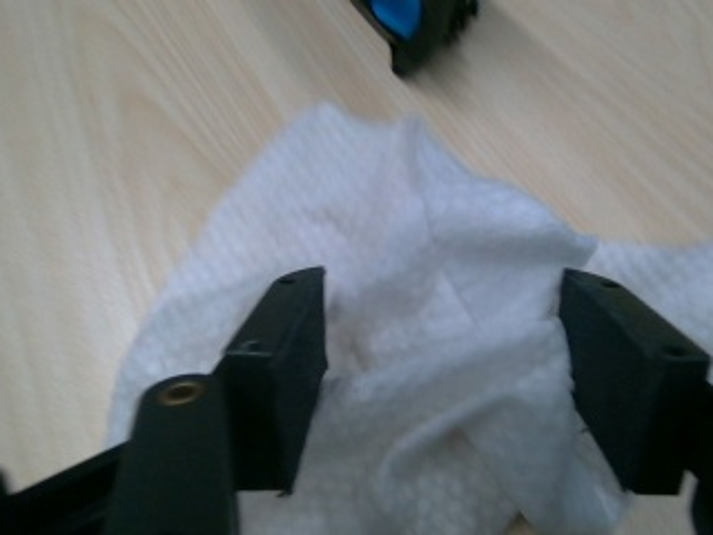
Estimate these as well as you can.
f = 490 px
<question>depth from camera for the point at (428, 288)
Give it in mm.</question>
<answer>Its depth is about 100mm.</answer>
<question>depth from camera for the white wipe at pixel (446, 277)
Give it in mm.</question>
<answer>Its depth is about 101mm.</answer>
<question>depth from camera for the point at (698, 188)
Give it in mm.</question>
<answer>Its depth is about 135mm.</answer>
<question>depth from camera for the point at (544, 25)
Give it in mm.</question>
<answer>Its depth is about 165mm.</answer>
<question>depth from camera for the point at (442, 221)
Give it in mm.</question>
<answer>Its depth is about 100mm.</answer>
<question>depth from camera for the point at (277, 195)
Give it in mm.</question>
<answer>Its depth is about 122mm.</answer>
